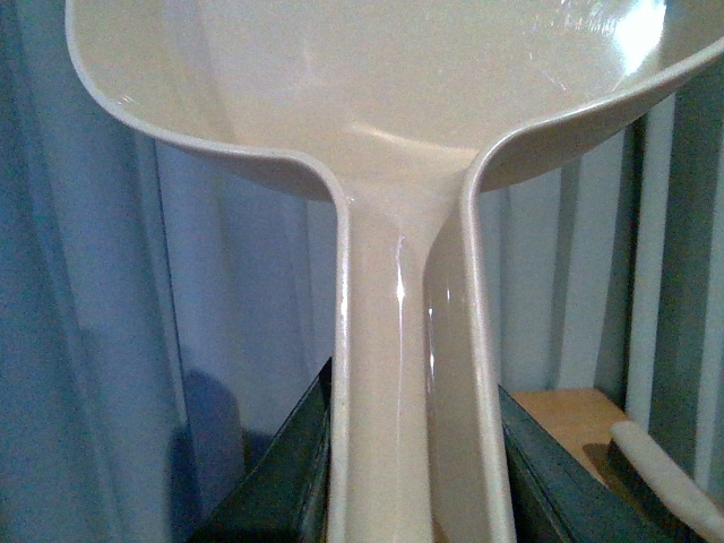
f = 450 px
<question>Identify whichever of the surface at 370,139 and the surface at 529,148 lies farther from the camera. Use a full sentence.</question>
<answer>Of the surface at 370,139 and the surface at 529,148, the more distant from the viewpoint is the surface at 370,139.</answer>
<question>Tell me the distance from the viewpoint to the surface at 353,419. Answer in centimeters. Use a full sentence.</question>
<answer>From the lens, the surface at 353,419 is about 7.6 centimetres away.</answer>
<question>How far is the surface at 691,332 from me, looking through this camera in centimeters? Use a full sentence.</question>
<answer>The estimated depth of the surface at 691,332 from the camera is 65.0 centimetres.</answer>
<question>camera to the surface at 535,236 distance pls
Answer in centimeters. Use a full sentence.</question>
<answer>The depth of the surface at 535,236 is 66.7 centimetres.</answer>
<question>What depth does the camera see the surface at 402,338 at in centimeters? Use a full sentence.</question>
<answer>The surface at 402,338 has a depth from the camera of 9.2 centimetres.</answer>
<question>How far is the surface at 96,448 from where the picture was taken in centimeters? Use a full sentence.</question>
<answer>The surface at 96,448 appears at a camera distance of 67.2 centimetres.</answer>
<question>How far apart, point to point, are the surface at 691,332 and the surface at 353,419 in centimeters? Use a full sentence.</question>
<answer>The distance separating the surface at 691,332 and the surface at 353,419 is roughly 75.2 centimetres.</answer>
